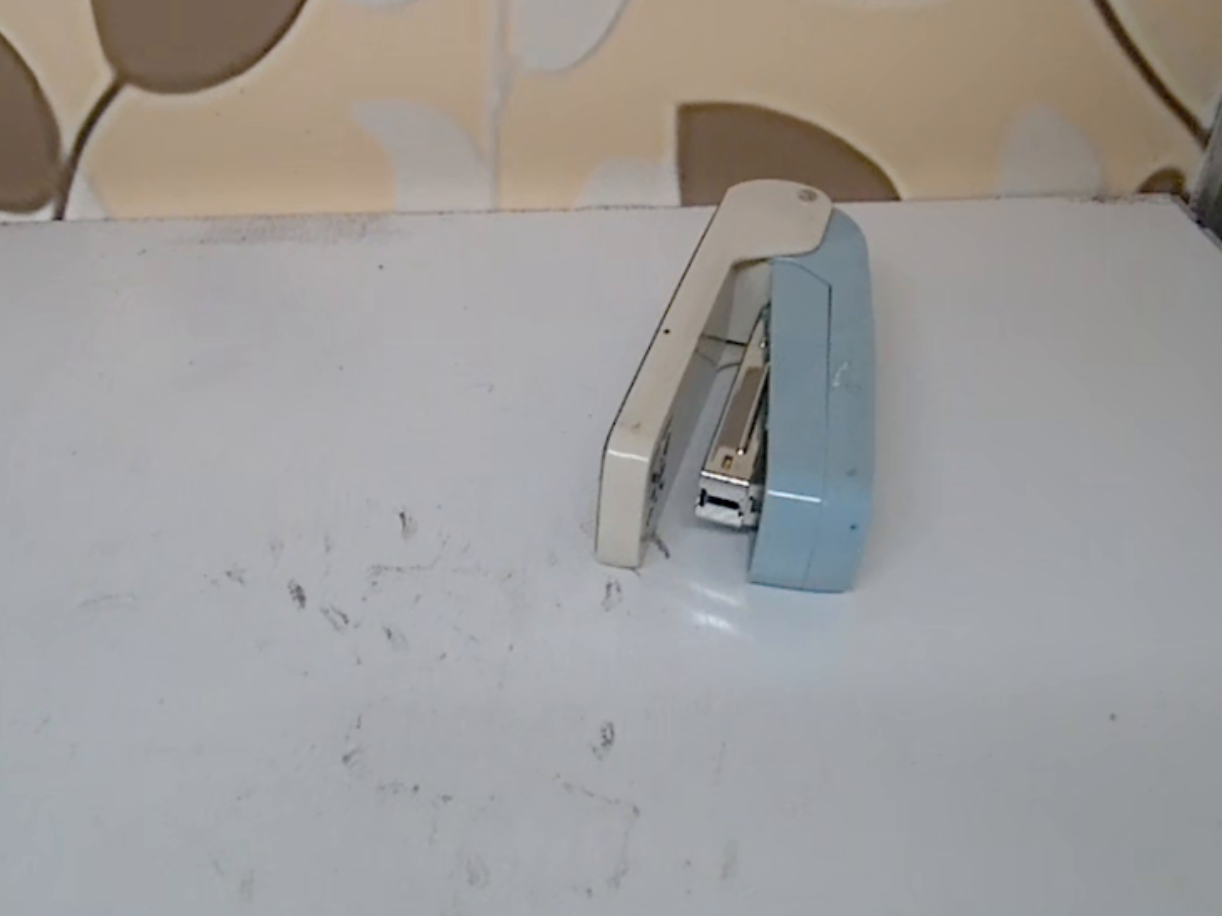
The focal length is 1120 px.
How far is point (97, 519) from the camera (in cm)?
32.1
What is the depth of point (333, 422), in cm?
35.5
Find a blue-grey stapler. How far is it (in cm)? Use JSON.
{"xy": [764, 320], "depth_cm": 32.9}
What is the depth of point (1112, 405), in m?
0.35
